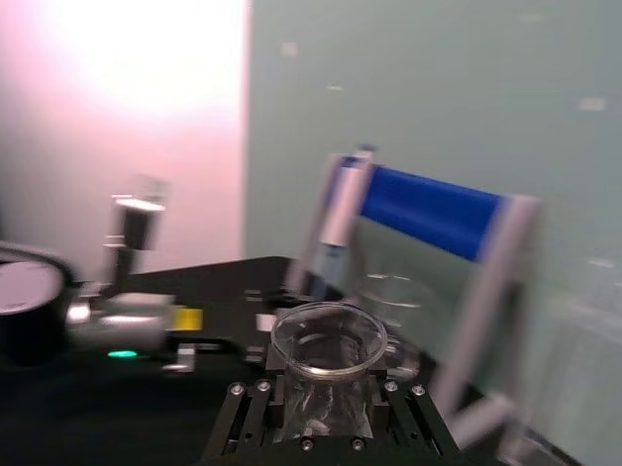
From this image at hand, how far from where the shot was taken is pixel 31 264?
33.0cm

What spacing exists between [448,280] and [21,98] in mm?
918

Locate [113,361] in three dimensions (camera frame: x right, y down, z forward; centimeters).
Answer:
(-25.4, 16.6, 49.5)

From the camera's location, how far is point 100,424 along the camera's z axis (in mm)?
399

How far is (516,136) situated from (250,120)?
71.8 centimetres

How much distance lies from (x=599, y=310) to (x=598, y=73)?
0.22 m

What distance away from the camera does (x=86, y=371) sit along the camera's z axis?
1.552ft

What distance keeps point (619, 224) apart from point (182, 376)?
49.9cm

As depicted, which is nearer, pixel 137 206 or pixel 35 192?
pixel 137 206

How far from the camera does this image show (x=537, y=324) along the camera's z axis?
439 millimetres

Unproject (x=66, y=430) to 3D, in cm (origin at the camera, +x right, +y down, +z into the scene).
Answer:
(-24.7, 20.1, 38.9)

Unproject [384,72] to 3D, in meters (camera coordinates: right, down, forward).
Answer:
(0.113, -0.246, 0.597)

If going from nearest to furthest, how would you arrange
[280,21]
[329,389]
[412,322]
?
[329,389] < [412,322] < [280,21]

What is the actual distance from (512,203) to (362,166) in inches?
7.56

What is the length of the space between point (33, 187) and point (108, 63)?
33.0cm

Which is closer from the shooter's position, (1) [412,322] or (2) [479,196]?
(2) [479,196]

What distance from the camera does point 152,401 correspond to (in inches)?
17.19

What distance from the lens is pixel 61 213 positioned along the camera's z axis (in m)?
0.92

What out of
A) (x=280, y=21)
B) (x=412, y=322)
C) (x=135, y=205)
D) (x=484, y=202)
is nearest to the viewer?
(x=135, y=205)

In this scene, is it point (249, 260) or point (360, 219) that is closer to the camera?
point (360, 219)

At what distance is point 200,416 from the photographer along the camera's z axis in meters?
0.42

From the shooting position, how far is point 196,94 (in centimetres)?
96.0

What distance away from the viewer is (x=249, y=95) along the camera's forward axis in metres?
1.00
